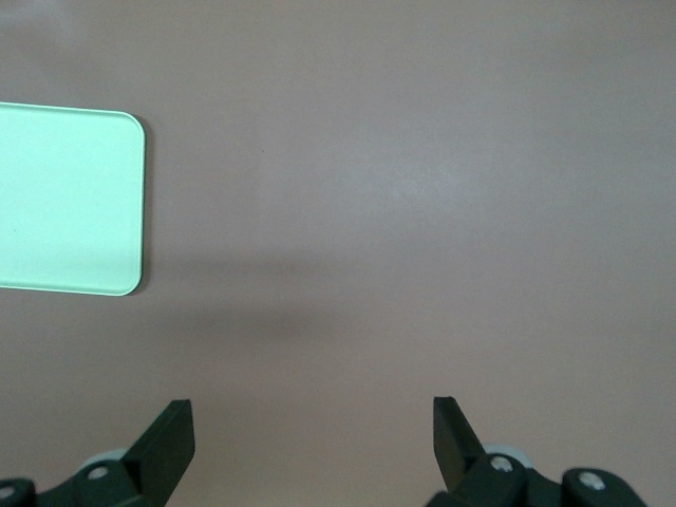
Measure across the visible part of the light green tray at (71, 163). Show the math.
Physical span ≈ 26.5 cm
Edge pixels: (68, 291), (72, 109)
Span in the image = √((72 - 68)² + (291 - 109)²) = 182 px
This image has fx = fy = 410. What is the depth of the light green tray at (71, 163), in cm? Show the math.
Distance from the camera = focal length · physical span / span in the image = 410 · 26.5 / 182 = 59.7 cm
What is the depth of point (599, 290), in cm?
60.7
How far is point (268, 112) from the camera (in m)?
0.582
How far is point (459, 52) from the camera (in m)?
0.571
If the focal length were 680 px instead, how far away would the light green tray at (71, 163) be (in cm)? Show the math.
Distance from the camera = focal length · physical span / span in the image = 680 · 26.5 / 182 = 99.0 cm
